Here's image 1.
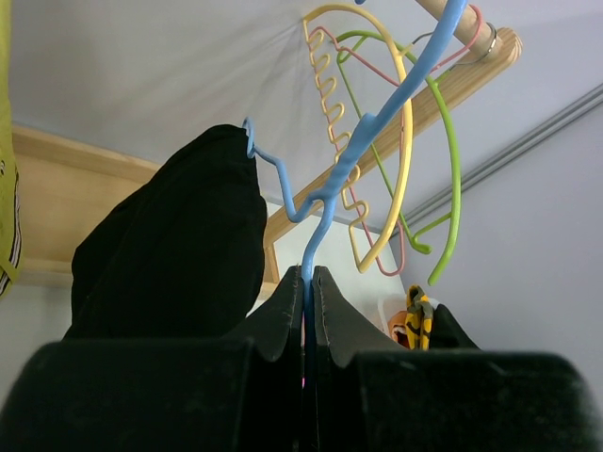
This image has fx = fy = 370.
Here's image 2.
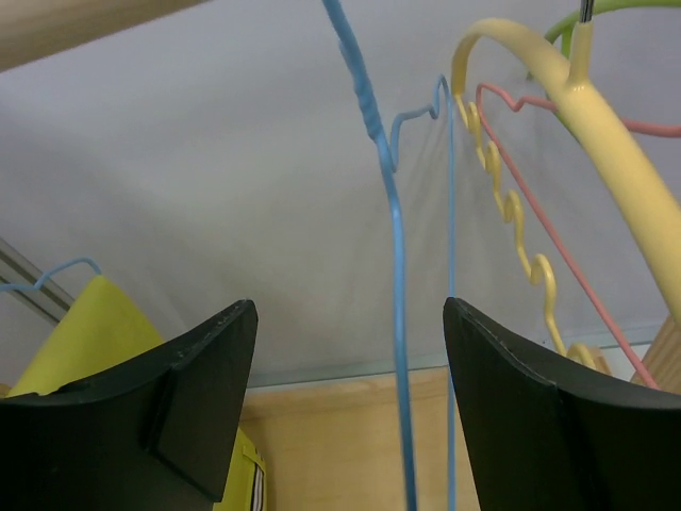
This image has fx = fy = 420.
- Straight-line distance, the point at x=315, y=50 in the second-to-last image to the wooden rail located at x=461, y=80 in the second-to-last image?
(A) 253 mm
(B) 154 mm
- (A) 253 mm
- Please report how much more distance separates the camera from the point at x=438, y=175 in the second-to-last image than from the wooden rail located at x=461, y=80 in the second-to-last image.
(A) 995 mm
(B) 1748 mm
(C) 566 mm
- (C) 566 mm
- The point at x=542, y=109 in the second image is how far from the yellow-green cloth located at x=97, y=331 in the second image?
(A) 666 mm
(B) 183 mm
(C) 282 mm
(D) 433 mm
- (D) 433 mm
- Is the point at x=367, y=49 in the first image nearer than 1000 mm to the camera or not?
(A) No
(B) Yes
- (B) Yes
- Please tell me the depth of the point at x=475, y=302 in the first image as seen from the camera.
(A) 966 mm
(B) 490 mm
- (A) 966 mm
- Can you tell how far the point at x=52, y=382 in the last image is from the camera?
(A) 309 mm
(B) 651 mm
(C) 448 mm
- (A) 309 mm
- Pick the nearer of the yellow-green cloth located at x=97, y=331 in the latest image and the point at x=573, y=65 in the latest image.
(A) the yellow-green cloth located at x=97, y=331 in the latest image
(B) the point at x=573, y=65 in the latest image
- (B) the point at x=573, y=65 in the latest image
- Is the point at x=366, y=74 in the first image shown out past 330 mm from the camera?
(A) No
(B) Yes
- (B) Yes
